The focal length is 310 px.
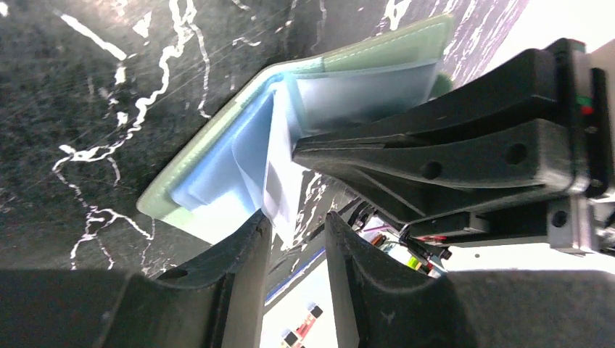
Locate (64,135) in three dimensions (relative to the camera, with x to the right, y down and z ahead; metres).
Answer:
(-0.068, -0.012, 0.088)

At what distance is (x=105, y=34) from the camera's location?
0.081 meters

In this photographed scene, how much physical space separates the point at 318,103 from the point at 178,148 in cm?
6.8

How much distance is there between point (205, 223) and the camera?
15.9 cm

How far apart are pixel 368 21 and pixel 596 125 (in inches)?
4.57

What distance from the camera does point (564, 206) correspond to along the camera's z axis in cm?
10.7

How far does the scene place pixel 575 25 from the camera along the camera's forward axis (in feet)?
1.680

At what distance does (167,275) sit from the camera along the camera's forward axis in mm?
70

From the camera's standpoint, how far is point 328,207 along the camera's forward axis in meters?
0.353

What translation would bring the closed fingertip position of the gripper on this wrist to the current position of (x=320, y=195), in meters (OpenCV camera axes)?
(0.021, 0.000, 0.153)

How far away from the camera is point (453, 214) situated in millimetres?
157

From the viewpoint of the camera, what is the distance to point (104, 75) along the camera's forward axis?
87mm

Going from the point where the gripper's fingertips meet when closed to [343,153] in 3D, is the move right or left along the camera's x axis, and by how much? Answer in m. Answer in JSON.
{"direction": "right", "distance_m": 0.024}

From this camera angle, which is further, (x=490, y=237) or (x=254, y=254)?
(x=490, y=237)

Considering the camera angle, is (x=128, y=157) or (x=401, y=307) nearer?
(x=401, y=307)

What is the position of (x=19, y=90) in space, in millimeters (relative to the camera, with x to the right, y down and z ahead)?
(-68, -21, 74)

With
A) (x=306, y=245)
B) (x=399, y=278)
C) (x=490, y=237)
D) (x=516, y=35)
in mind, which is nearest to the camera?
(x=399, y=278)

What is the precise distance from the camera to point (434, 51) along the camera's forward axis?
0.140 metres

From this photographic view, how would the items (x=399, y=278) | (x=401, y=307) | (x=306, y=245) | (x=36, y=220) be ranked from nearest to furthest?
(x=401, y=307), (x=399, y=278), (x=36, y=220), (x=306, y=245)

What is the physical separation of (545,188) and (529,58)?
1.87 inches

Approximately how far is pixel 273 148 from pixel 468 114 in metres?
0.086

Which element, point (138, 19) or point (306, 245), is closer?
point (138, 19)

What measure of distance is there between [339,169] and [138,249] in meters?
0.109

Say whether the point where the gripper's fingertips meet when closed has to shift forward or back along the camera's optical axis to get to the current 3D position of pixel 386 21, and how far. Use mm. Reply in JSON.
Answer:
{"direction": "forward", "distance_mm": 41}

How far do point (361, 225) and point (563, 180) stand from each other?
1.346 ft

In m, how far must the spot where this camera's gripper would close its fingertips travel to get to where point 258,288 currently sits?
0.049

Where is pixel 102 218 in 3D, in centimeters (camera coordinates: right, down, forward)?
(-7.5, 1.6, 11.8)
